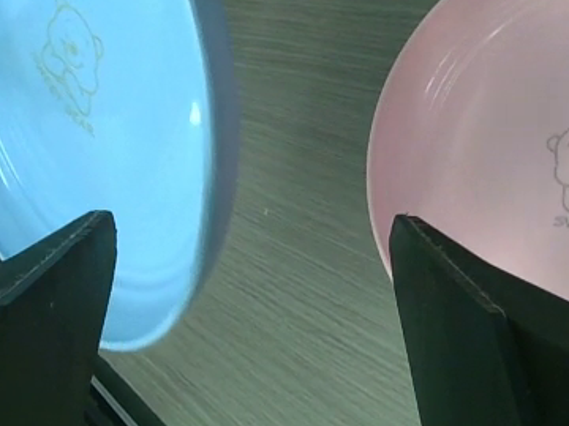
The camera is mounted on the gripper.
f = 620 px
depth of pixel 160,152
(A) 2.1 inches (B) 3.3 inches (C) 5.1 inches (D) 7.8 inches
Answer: D
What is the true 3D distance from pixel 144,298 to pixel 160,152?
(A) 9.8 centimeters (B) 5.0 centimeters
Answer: B
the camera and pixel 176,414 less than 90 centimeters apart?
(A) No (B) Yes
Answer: B
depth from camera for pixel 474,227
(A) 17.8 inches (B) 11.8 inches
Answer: B
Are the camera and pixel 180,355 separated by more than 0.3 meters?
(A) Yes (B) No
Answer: A
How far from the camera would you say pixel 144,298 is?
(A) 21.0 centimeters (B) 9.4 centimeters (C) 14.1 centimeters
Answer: A
